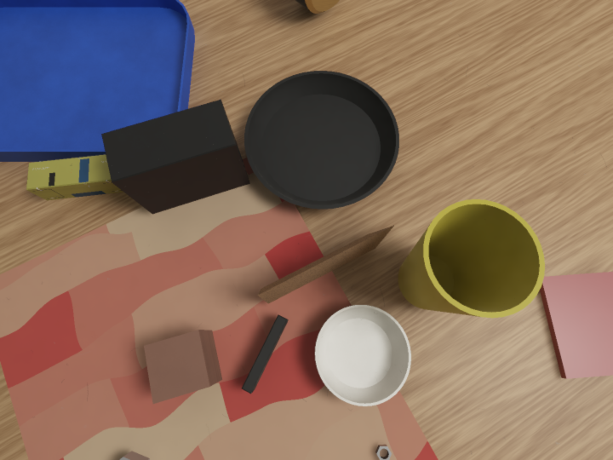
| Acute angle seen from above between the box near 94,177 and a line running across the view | 7° |
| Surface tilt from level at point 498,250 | 84° |
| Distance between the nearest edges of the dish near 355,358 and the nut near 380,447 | 3.4 centimeters |
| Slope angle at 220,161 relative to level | 90° |
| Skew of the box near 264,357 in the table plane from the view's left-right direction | 64° |
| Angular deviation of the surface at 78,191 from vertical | 0° |
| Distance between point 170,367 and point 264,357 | 6.5 centimeters |
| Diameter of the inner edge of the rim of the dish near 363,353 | 6.7 centimeters |
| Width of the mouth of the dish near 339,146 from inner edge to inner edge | 13.0 centimeters |
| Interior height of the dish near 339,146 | 1.7 centimeters |
